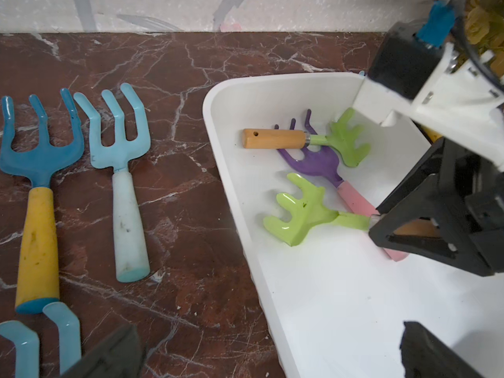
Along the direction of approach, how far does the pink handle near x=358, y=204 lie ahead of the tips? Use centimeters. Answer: 20.4
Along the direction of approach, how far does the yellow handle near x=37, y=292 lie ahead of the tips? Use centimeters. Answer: 7.8
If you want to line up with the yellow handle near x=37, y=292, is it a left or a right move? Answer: left
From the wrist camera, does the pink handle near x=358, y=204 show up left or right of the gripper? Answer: right
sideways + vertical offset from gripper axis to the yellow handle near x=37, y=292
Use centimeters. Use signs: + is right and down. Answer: (-17.1, 6.4)
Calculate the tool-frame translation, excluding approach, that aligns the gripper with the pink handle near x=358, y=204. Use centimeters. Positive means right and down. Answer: (10.4, 6.8)
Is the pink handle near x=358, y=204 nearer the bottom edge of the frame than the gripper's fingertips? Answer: no
